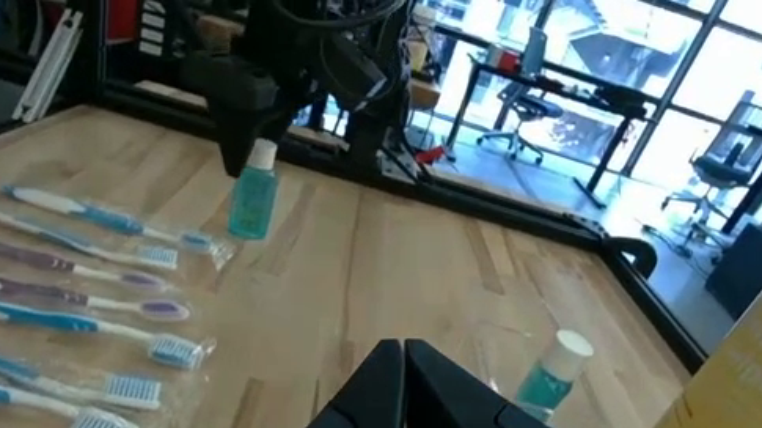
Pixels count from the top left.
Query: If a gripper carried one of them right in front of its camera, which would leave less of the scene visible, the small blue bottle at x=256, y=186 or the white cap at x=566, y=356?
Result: the small blue bottle
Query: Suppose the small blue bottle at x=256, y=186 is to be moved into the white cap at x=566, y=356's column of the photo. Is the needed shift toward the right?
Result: yes
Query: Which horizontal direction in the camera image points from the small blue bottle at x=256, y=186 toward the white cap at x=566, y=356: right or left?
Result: right
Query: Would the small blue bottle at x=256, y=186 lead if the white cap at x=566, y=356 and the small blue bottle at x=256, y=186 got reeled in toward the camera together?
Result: no
